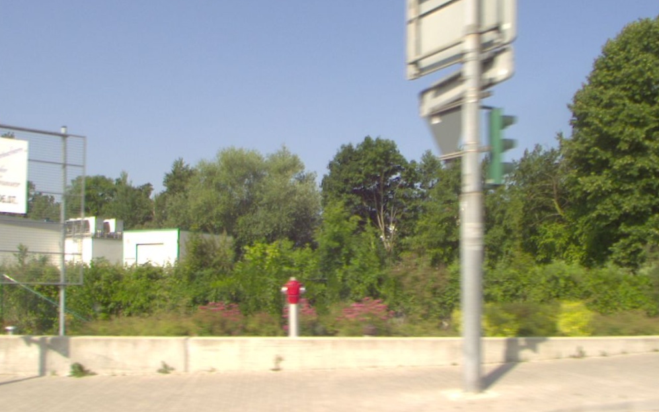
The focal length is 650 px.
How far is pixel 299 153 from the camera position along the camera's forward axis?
69157 millimetres

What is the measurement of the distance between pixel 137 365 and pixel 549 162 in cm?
4477

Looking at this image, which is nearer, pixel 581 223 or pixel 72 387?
pixel 72 387

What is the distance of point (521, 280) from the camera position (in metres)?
23.8

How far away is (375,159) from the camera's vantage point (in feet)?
184

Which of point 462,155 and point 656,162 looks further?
point 656,162

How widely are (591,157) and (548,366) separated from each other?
3711 centimetres

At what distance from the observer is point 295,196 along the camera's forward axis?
62.5 m

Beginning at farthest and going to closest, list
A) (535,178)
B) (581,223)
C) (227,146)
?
(227,146), (535,178), (581,223)

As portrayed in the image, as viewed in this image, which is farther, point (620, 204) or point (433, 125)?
point (620, 204)

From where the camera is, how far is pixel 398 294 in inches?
952

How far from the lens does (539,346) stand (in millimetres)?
9195

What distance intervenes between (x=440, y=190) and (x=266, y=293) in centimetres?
3122

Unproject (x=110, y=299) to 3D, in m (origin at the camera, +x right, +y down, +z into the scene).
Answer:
(-9.40, 3.85, 27.06)

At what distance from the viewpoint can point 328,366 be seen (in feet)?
29.0

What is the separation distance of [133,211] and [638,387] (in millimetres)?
76248

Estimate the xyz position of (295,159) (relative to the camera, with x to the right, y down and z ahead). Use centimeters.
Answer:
(-368, -457, 6858)

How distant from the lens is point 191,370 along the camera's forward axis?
8.78 m

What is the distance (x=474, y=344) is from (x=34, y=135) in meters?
8.22

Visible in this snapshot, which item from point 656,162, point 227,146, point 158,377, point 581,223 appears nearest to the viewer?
point 158,377

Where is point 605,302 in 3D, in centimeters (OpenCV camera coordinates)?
(970, 329, 2322)

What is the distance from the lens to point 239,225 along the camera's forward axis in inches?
2568

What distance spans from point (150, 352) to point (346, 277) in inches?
643
